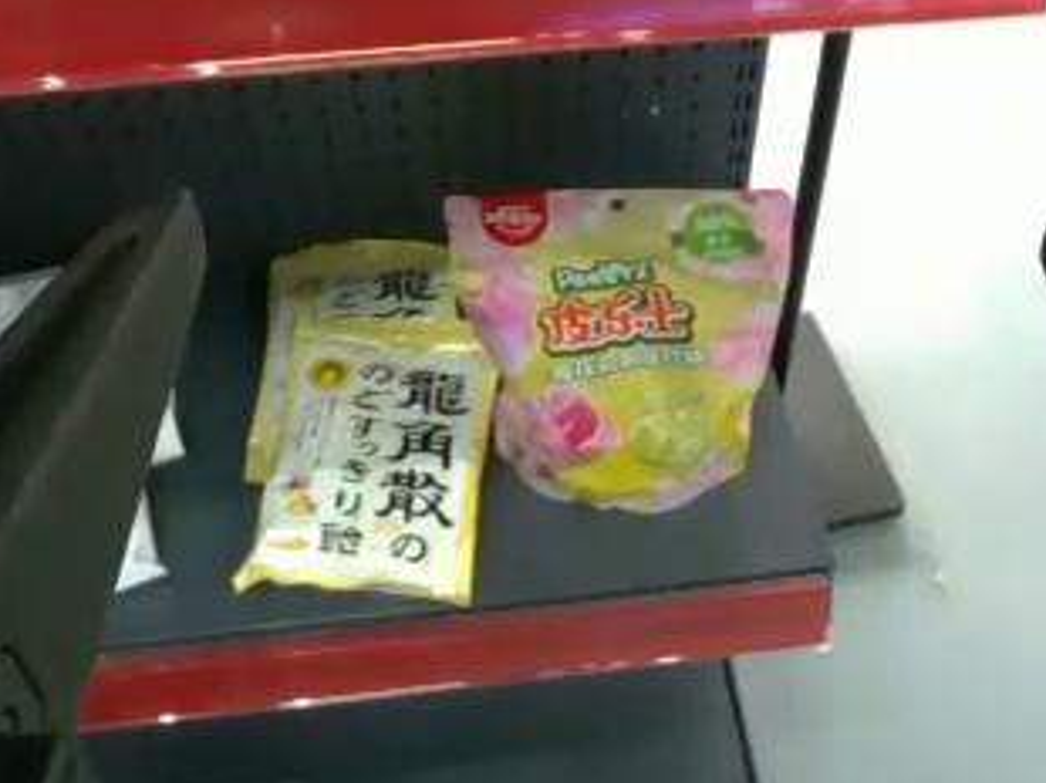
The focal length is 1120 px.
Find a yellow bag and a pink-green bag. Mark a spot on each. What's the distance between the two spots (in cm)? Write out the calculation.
Yellow bag: at (376, 453), depth ≈ 67.1 cm
Pink-green bag: at (622, 335), depth ≈ 60.1 cm
Difference across the image ≈ 16.1 cm
Depth difference = 67.1 - 60.1 = 7.0 cm
Distance = sqrt(difference across the image^2 + depth difference^2) = sqrt(16.1^2 + 7.0^2) = 17.6 cm
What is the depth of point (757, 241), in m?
0.56
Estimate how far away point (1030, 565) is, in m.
1.25
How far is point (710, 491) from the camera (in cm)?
68.7
